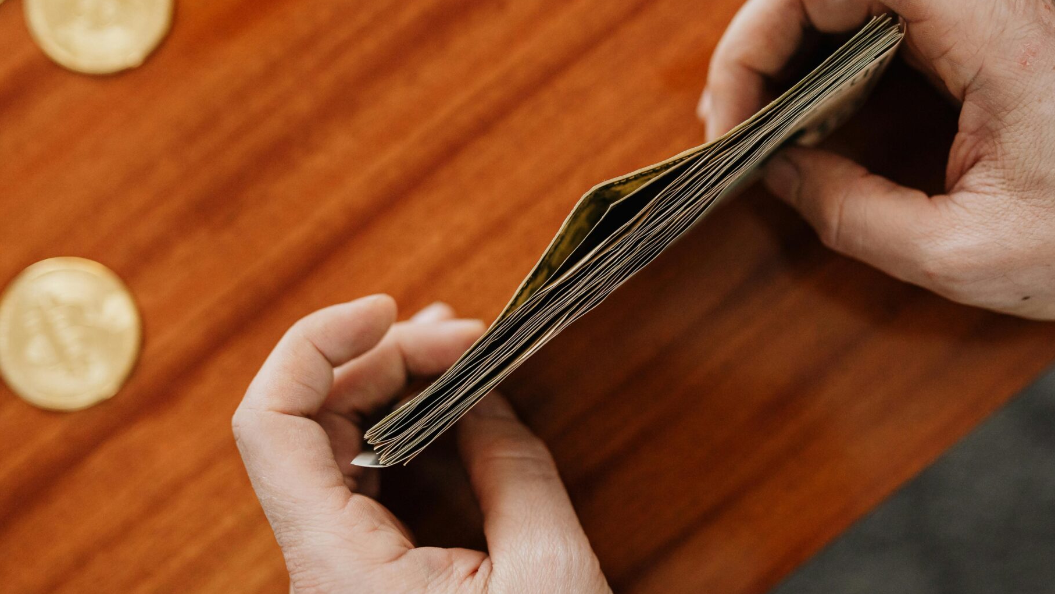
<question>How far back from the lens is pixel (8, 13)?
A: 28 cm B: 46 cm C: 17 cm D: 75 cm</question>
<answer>A</answer>
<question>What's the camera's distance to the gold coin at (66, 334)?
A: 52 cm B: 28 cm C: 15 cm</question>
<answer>B</answer>
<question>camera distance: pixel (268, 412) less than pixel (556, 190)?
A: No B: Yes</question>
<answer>B</answer>
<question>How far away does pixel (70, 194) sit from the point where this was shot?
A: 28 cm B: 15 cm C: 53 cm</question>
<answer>A</answer>
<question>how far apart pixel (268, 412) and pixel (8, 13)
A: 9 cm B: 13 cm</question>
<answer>B</answer>
